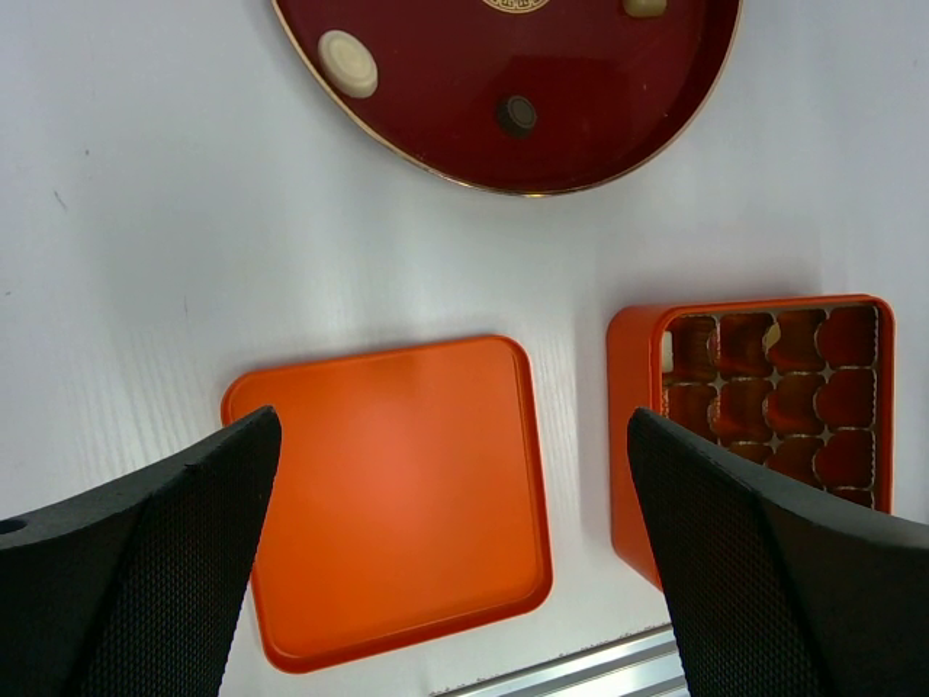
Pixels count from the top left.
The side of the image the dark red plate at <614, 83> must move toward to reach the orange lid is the left.
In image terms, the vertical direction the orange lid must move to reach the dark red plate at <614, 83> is up.
